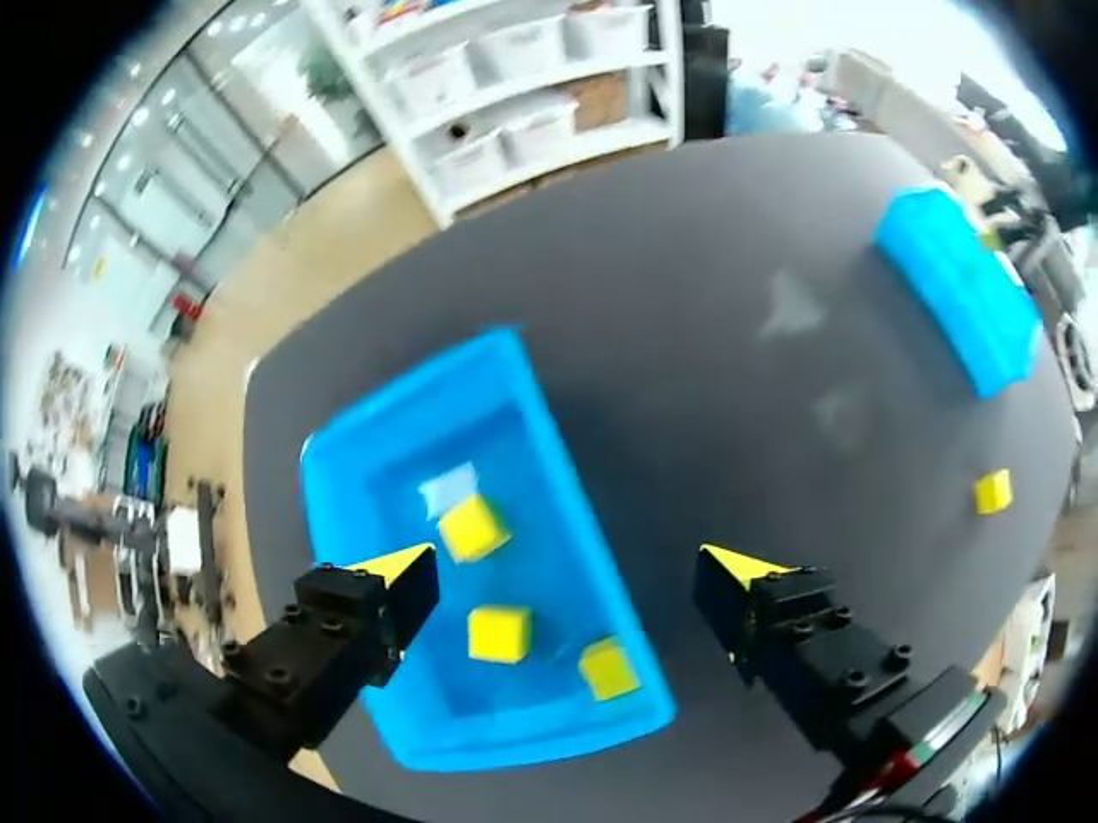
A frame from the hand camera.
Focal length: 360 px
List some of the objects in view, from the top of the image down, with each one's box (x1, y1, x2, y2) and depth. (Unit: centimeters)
white storage bin: [503, 98, 578, 165], 106.2 cm
white storage bin: [434, 129, 508, 195], 110.1 cm
blue plastic tray: [300, 329, 674, 772], 23.9 cm
yellow cube: [439, 494, 511, 562], 20.5 cm
yellow cube: [468, 605, 532, 664], 18.3 cm
yellow cube: [580, 638, 640, 701], 16.7 cm

